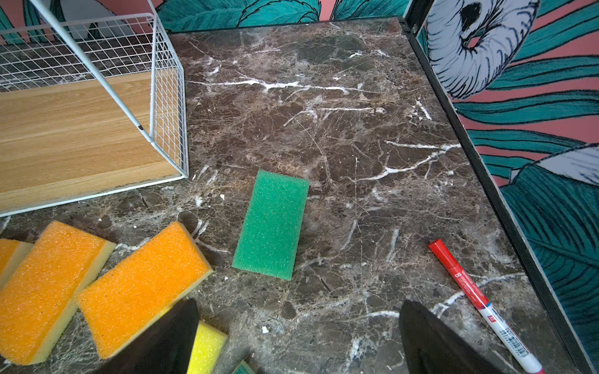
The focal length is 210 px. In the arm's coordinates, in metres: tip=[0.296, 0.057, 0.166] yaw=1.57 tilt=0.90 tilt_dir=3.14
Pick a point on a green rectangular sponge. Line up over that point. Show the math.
Green rectangular sponge: at (270, 223)
Going straight down, the gripper lands at: (294, 304)
Offset right in the picture ~ -0.027 m
Offset up in the picture ~ 0.082 m
Picture right, in the arm's axes = (cos(yaw), sin(yaw)) = (cos(1.57), sin(1.57)) = (0.001, 1.000)
Picture up, in the arm's axes = (-sin(yaw), cos(yaw)) = (-1.000, 0.001)
Move = offset right * picture right + offset up * picture up = -0.027 * (0.001, 1.000) + 0.082 * (-1.000, 0.001) = (-0.082, -0.027) m
Goal = tip + move = (0.296, 0.057) + (-0.082, -0.027) = (0.214, 0.030) m
Length of the move = sqrt((-0.082)**2 + (-0.027)**2) = 0.086 m
Already lined up (within 0.02 m)? 0.086 >= 0.02, so no
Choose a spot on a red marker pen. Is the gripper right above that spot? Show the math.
Red marker pen: at (466, 281)
Going straight down, the gripper lands at: (294, 304)
Offset right in the picture ~ 0.196 m
Offset up in the picture ~ 0.020 m
Picture right, in the arm's axes = (cos(yaw), sin(yaw)) = (cos(1.57), sin(1.57)) = (0.001, 1.000)
Picture up, in the arm's axes = (-sin(yaw), cos(yaw)) = (-1.000, 0.001)
Move = offset right * picture right + offset up * picture up = 0.196 * (0.001, 1.000) + 0.020 * (-1.000, 0.001) = (-0.020, 0.196) m
Goal = tip + move = (0.296, 0.057) + (-0.020, 0.196) = (0.276, 0.253) m
Length of the move = sqrt((-0.020)**2 + 0.196**2) = 0.197 m
Lined up (within 0.02 m)? 0.197 >= 0.02, so no
